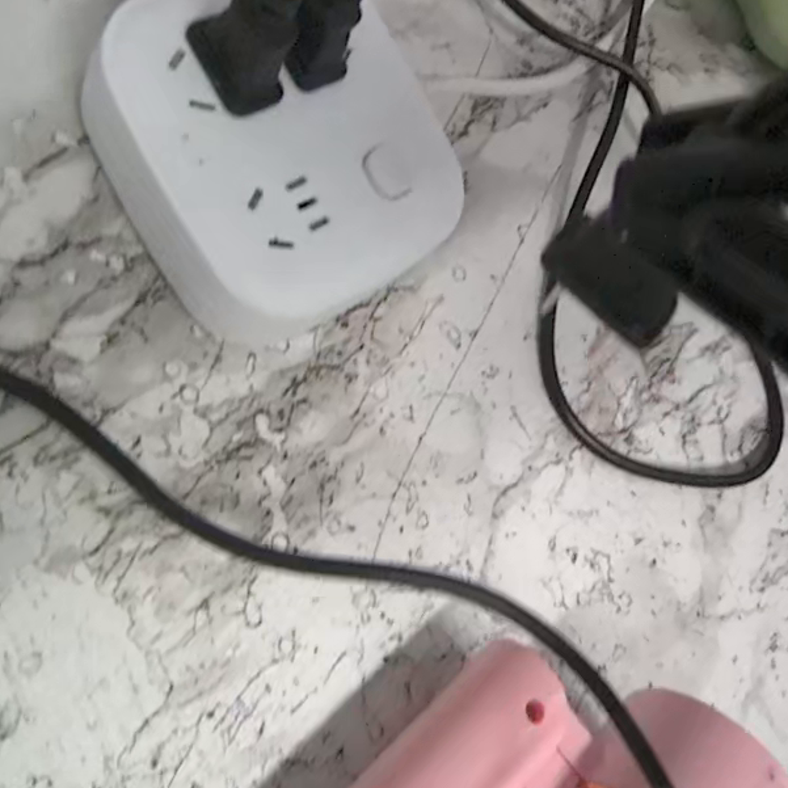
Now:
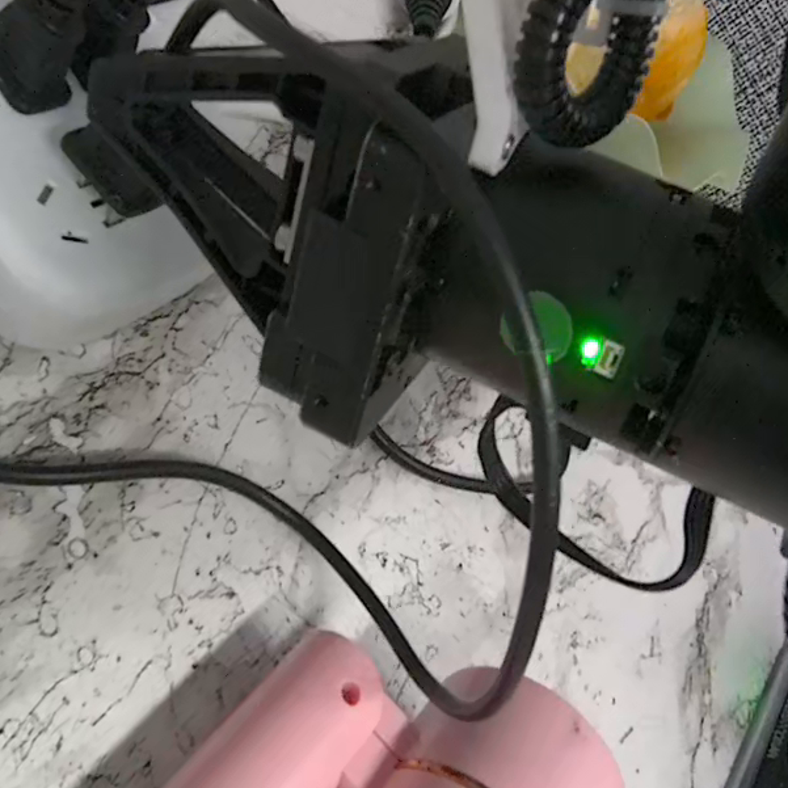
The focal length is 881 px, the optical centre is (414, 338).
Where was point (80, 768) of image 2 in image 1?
[280, 753]
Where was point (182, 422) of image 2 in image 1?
[379, 415]
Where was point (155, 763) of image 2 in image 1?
[347, 751]
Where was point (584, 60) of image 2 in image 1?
moved
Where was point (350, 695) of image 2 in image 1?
[534, 711]
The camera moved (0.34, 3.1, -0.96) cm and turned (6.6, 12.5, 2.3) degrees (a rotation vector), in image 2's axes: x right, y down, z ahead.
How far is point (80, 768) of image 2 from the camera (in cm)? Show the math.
Match in image 1: (280, 753)
Lens distortion: small, but non-square pixels can throw off triangulation
Depth by eye ~ 21.5 cm
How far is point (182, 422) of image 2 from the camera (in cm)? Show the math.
Match in image 1: (379, 415)
Lens distortion: small
Corrected for the turn = (379, 415) rotated by (-6.6, -12.5, -2.3) degrees = (185, 529)
Disparity in y = 529 - 422 = 107 px
Pixels from centre = 529 - 338 = 191 px
Depth = (focal length * move down - pixels from centre * move ahead) / disparity = (881 * 3.1 - 191 * (-0.96)) / 107 = (2731.1 - (-183.36)) / 107 = 2914.46 / 107 = 27.2 cm
